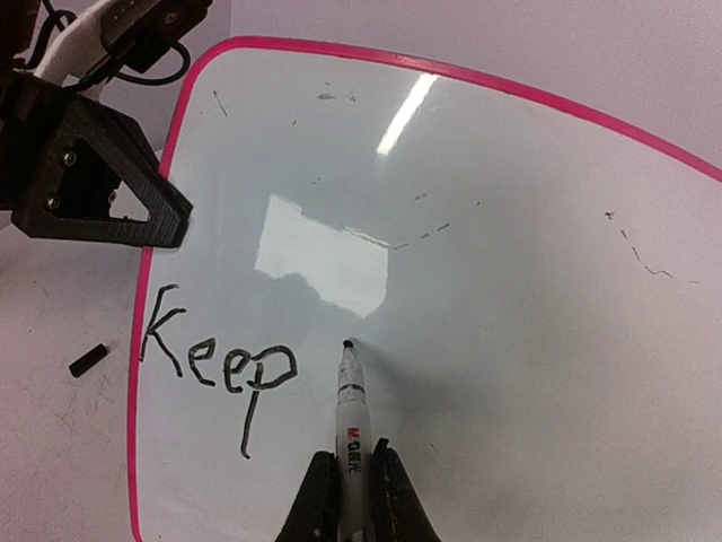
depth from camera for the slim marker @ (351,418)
10.5 centimeters.
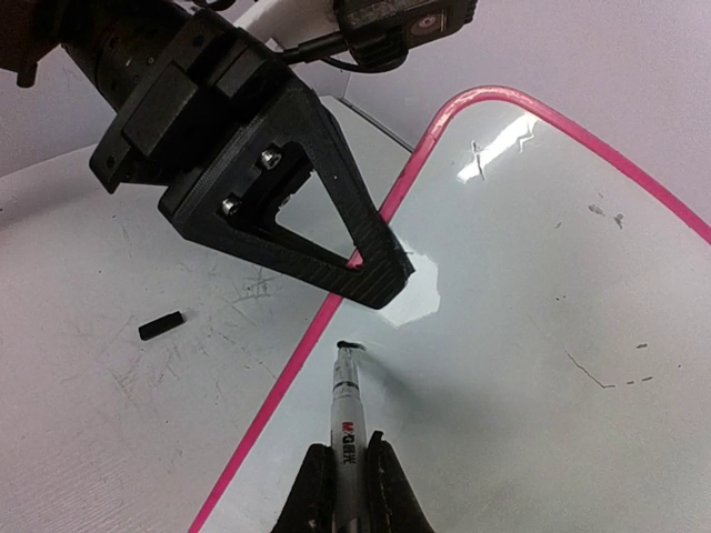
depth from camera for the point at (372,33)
12.5 centimeters.
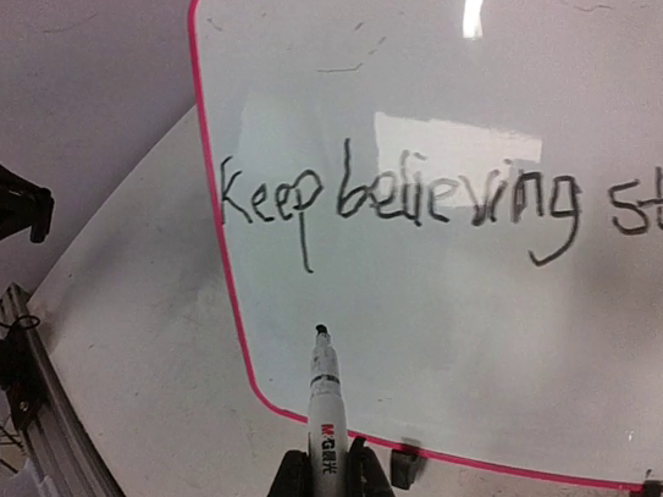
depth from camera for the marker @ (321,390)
11.2 centimeters.
